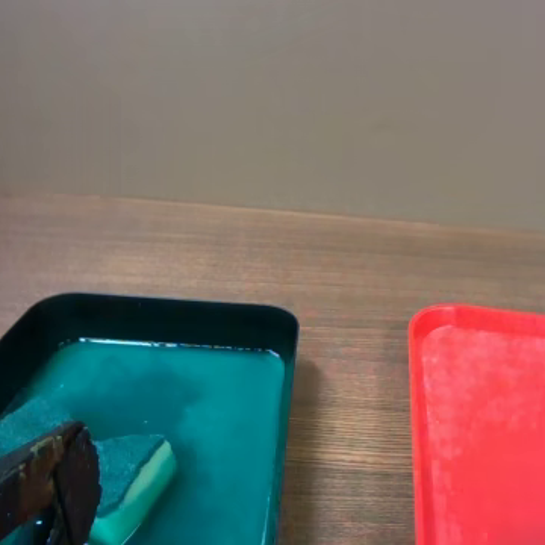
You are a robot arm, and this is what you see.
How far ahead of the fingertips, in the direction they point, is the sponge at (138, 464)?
4.2 inches
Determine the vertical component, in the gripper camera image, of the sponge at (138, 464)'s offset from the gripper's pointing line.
down: 4.7 inches
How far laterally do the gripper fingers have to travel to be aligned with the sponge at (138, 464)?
left: 4.0 inches
